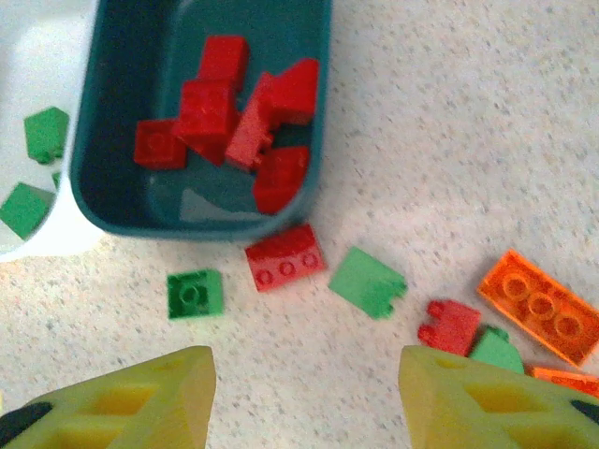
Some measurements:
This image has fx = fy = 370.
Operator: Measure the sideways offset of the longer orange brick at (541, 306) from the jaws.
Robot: 13.4 cm to the right or so.
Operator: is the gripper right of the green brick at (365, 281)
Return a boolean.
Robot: false
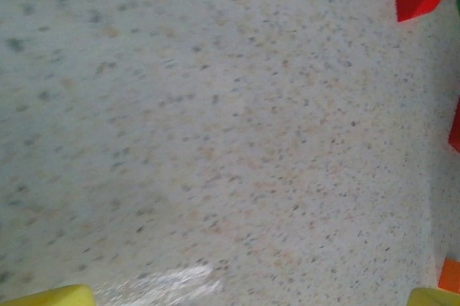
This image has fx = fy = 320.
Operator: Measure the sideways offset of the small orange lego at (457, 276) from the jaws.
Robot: 20.8 cm to the right or so.
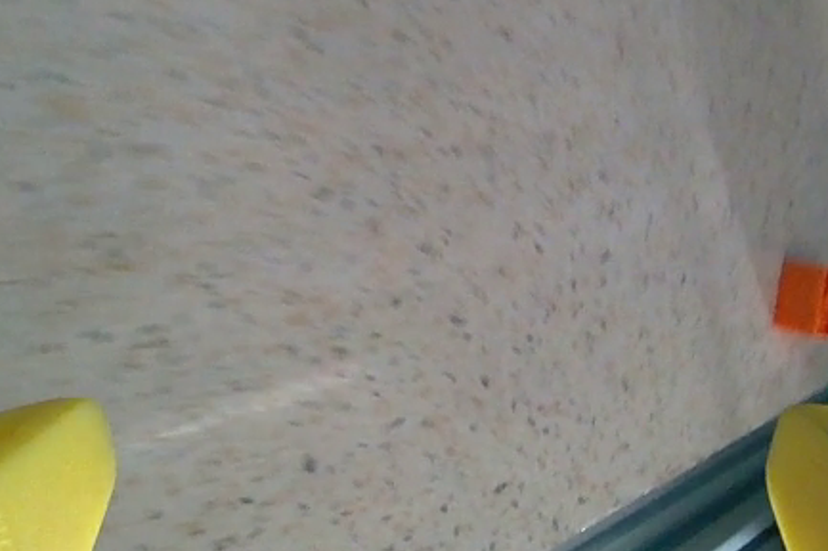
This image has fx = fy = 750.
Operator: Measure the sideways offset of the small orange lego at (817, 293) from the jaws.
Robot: 16.5 cm to the right or so.
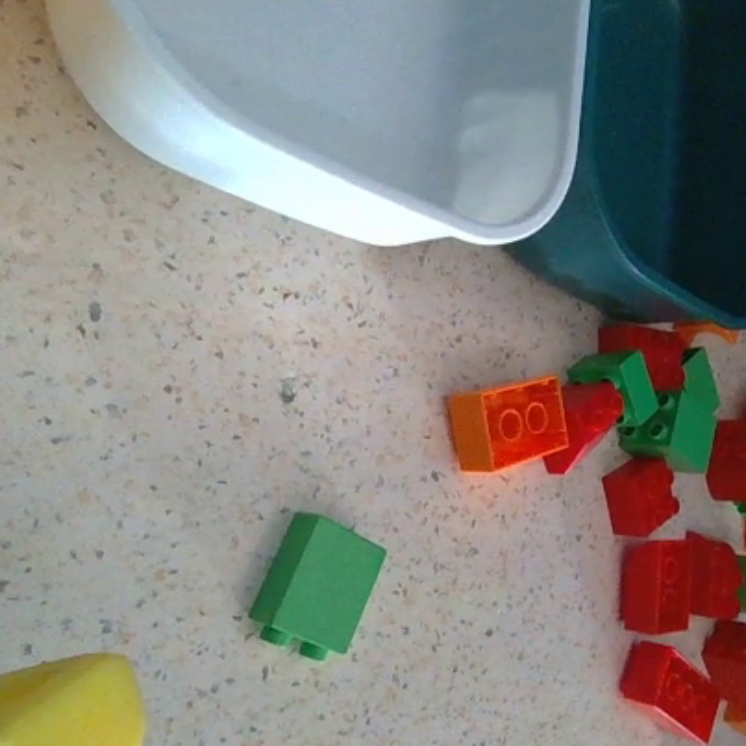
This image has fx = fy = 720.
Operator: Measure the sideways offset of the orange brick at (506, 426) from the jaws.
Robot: 0.5 cm to the right or so.
